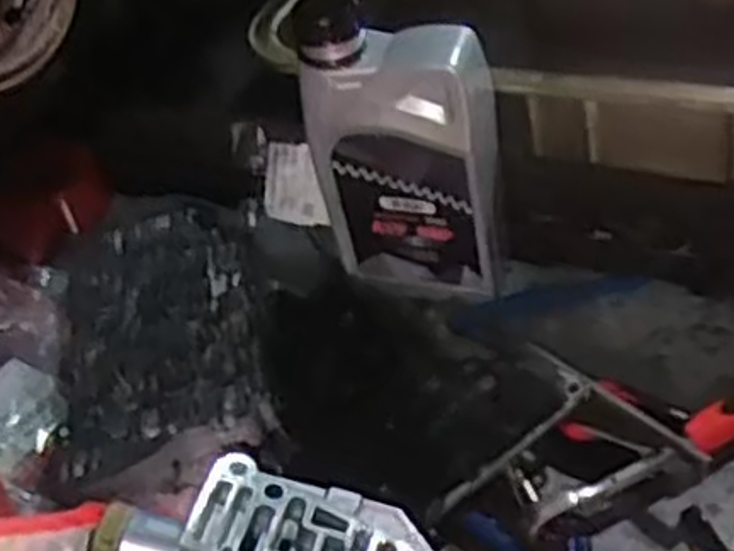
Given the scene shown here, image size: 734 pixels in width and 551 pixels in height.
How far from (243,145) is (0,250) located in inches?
7.78

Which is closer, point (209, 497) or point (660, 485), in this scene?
point (209, 497)

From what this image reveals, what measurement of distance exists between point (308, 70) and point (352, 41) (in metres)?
0.033

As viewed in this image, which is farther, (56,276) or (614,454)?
(56,276)

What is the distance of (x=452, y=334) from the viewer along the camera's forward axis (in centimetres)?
74.2

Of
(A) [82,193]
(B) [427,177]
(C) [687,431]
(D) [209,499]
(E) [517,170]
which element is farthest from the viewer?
(A) [82,193]

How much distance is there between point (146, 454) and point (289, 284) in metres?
0.173

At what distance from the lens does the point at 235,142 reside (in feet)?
2.866

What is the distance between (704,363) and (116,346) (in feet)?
1.303

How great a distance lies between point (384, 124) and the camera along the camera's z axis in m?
0.681

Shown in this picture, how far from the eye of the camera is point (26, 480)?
727 mm

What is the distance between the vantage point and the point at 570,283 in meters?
0.775

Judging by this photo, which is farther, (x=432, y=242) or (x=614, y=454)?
(x=432, y=242)

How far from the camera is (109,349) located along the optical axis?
30.64 inches

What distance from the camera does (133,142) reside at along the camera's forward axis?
2.954ft

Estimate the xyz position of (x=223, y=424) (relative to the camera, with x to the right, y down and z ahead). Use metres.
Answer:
(-0.091, 0.095, 0.716)

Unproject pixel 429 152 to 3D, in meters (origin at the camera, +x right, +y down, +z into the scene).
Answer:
(0.039, -0.077, 0.693)

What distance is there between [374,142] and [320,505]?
331 mm

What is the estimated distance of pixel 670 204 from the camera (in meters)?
0.748

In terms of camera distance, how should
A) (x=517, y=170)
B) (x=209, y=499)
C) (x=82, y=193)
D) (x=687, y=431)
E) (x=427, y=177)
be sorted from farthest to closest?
(x=82, y=193)
(x=517, y=170)
(x=427, y=177)
(x=687, y=431)
(x=209, y=499)

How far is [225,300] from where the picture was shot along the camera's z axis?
78.0 centimetres

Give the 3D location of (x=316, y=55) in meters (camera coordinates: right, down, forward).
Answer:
(-0.030, -0.134, 0.677)

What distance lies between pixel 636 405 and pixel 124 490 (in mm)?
322
